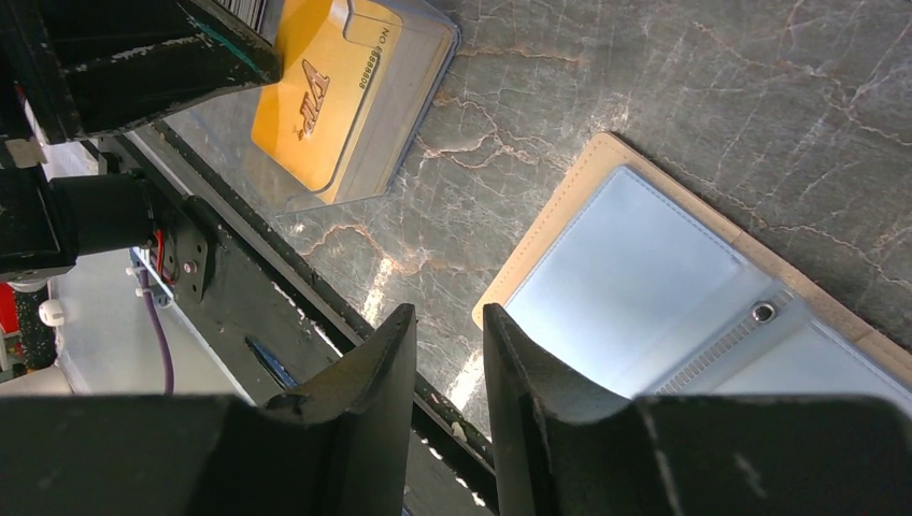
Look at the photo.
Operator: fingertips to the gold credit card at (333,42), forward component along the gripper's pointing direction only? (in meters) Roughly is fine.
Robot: 0.11 meters.
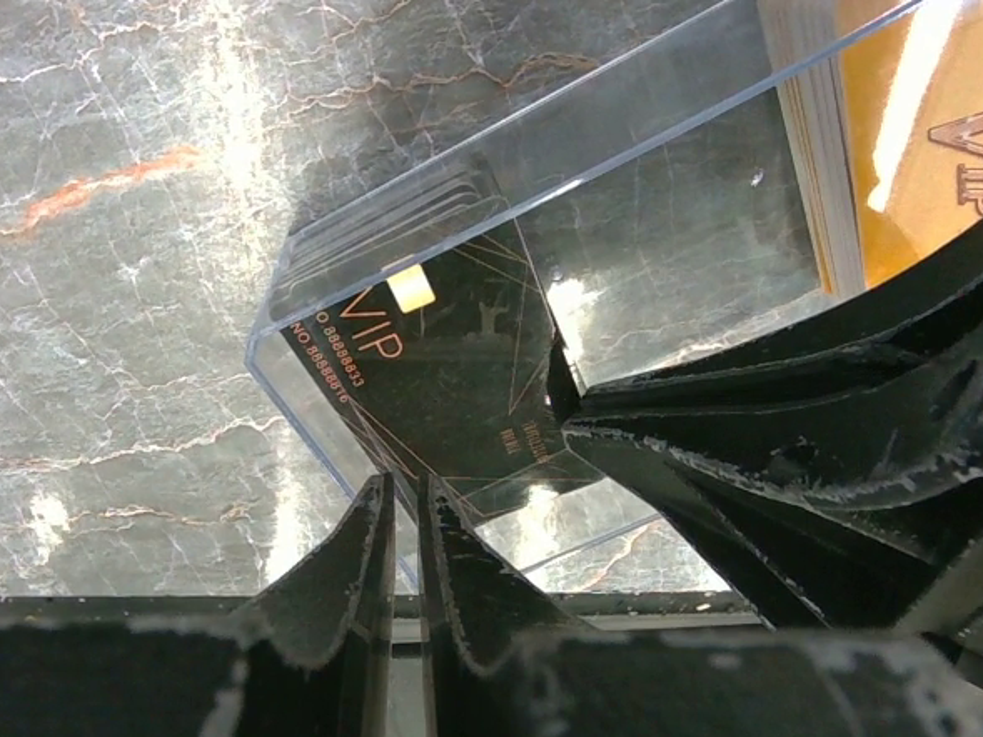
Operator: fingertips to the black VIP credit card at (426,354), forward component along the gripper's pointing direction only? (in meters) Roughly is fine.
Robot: 0.04 meters.
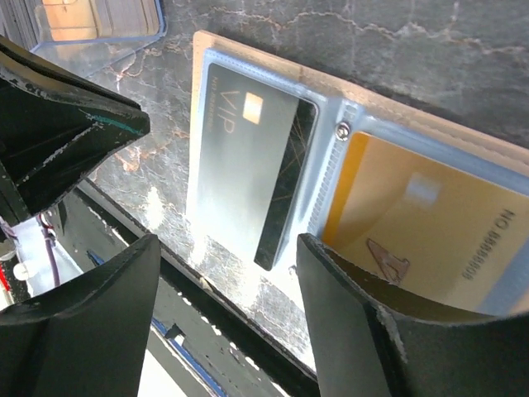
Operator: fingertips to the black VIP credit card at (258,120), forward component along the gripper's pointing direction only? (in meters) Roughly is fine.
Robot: 0.04 meters.
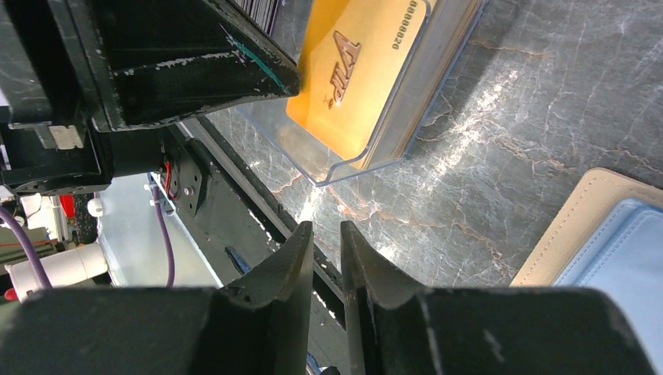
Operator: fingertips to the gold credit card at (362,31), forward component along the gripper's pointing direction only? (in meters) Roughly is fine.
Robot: 0.06 meters.
